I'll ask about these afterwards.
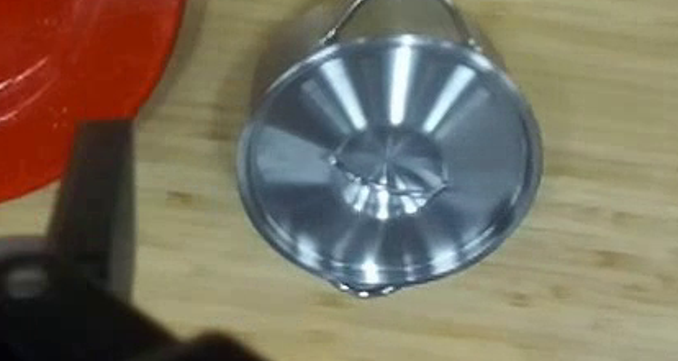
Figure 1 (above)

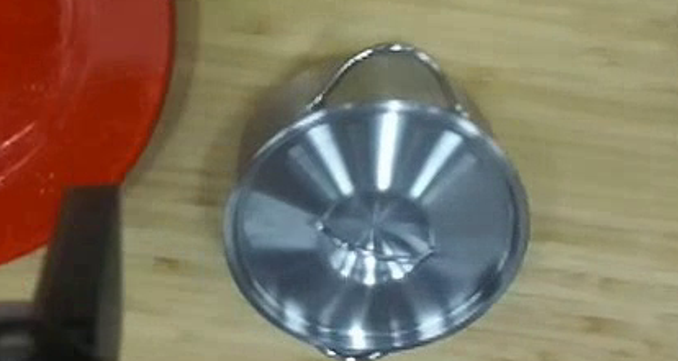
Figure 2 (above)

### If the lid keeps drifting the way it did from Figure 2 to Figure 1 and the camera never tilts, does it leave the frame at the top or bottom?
Top

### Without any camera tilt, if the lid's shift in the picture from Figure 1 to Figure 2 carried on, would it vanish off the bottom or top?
Bottom

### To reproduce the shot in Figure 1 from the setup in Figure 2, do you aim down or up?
Down

